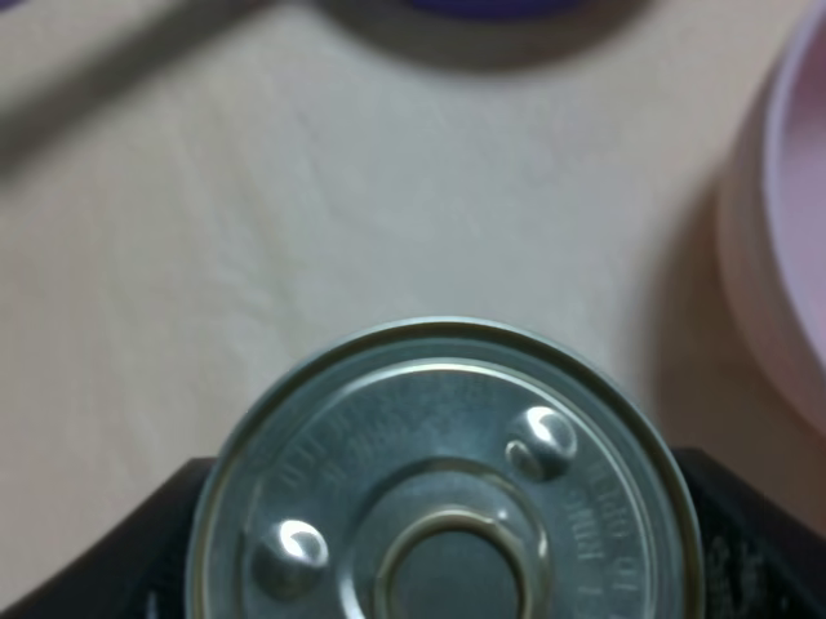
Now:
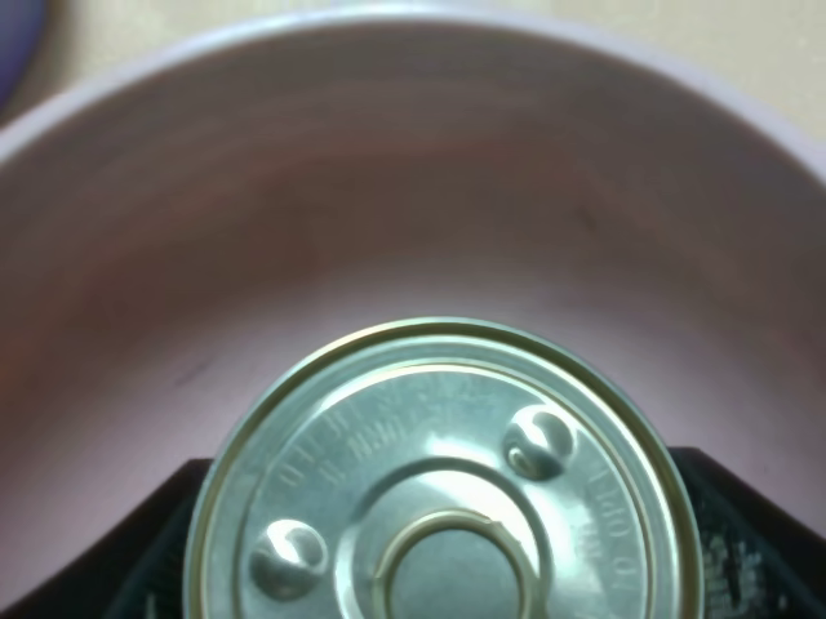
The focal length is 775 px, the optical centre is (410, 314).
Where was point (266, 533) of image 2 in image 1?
moved
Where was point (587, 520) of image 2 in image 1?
moved
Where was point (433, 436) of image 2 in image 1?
moved
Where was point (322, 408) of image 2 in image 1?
moved
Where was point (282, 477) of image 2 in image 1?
moved
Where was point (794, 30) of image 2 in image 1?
out of view
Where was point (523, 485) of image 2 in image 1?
moved
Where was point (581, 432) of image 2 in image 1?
moved
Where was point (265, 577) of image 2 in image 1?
moved
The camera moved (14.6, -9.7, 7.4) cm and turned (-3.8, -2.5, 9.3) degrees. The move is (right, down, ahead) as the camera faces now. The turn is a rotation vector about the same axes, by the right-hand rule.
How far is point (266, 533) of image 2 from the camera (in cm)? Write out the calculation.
Same point in image 1: it moved, so can't triangulate
Estimated depth ≈ 9.0 cm
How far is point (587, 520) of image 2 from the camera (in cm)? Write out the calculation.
Same point in image 1: it moved, so can't triangulate
Estimated depth ≈ 9.2 cm
